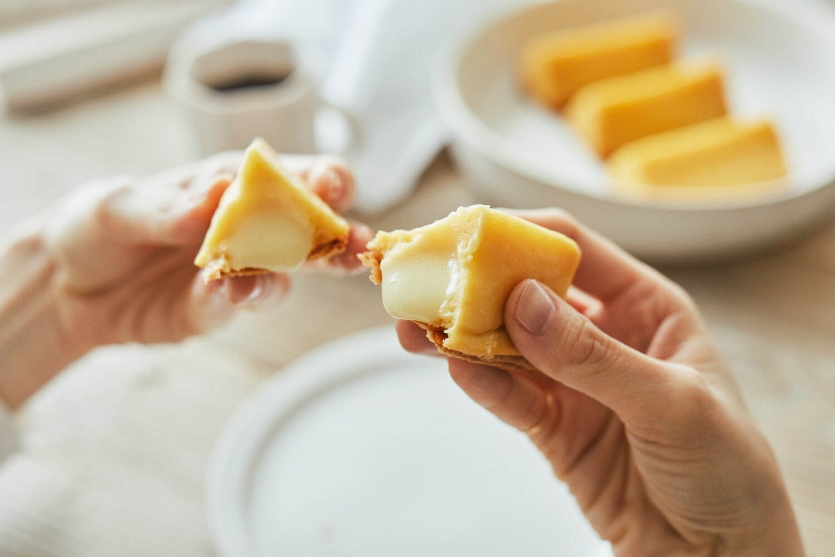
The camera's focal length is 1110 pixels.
To grasp the triangular pastry slice, the gripper must open about 1.5 in.
To grasp the broken pastry half located at (467, 277), the gripper must open about 2.3 in.
The longest visible dimension of the white espresso cup is 3.6 in.
Between the triangular pastry slice located at (268, 222) and the broken pastry half located at (467, 277), the distance is 2.5 in.
